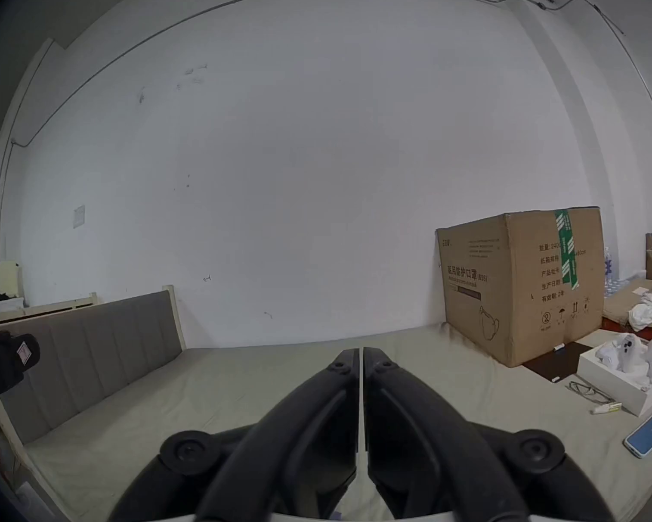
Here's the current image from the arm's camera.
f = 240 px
### Please tell me the depth of the surface at (208,210) as seen from the camera. Use meters. Answer in JSON.
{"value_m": 1.26}

### I need to know which is nearer the camera, the surface at (251,171) or the surface at (541,338). Answer in JSON.
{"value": "surface at (541,338)"}

### In this picture, how far from the camera is the surface at (328,271)? Use meters. Answer in JSON.
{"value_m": 1.21}

### distance camera the surface at (270,63)
Use meters. Answer in JSON.
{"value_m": 1.21}

### Tell me the distance between the camera and the surface at (328,93). Use meters. Answer in JSON.
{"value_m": 1.18}

### Tell me the distance from the viewpoint to the surface at (255,268). Use meters. Answer in JSON.
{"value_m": 1.25}

